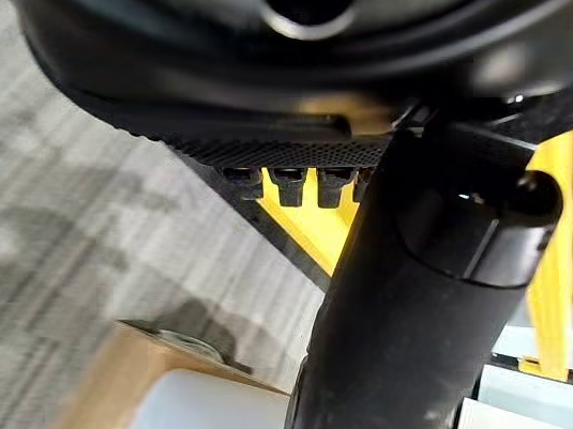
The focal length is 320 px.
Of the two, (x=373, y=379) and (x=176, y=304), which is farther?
(x=176, y=304)

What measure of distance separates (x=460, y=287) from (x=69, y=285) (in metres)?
0.58

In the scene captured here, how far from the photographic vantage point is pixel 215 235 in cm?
68.9

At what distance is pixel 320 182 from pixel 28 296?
51.0 centimetres

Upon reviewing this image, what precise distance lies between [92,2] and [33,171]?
55.1 cm

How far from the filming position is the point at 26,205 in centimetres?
47.9

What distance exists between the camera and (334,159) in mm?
79

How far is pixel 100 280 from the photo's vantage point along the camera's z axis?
53.5 cm

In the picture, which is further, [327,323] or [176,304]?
[176,304]

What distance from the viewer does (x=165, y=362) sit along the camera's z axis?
0.42m

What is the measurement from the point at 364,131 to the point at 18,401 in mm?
611

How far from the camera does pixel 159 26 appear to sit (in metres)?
0.05

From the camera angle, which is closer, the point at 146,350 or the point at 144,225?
the point at 146,350

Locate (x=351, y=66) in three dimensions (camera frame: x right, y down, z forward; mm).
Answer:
(10, -21, 48)

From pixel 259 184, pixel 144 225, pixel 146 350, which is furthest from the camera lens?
pixel 144 225

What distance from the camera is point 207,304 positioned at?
2.204 feet

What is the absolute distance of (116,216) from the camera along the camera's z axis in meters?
0.56

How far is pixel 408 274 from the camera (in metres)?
0.06

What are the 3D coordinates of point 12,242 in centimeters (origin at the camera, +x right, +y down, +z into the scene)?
(-36.7, 3.9, 46.6)

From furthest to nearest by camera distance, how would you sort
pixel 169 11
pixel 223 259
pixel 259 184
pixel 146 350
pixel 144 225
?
pixel 223 259, pixel 144 225, pixel 146 350, pixel 259 184, pixel 169 11

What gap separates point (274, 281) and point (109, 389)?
431mm

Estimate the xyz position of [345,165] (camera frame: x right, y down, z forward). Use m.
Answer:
(0.015, -0.012, 0.081)

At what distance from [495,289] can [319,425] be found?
54mm
